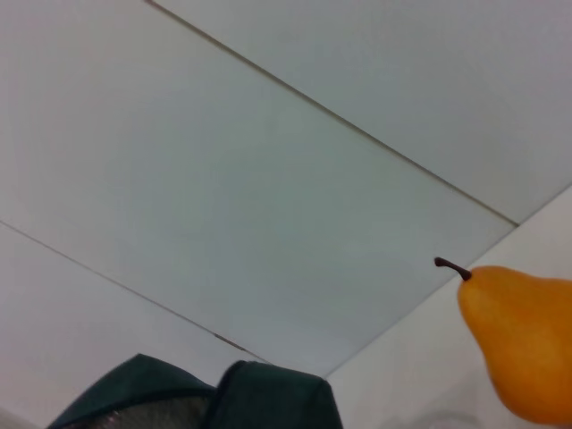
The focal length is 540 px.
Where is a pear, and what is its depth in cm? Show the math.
Position in the image: (523, 344)
Endpoints: (503, 267), (503, 402)
Apparent size = 402 - 267 = 135 px
Physical size ≈ 6.8 cm
Depth = focal length * physical size / apparent size = 540 * 6.8 / 135 = 27.2 cm
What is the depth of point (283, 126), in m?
0.45
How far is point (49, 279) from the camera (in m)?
0.71
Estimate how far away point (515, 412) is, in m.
0.28
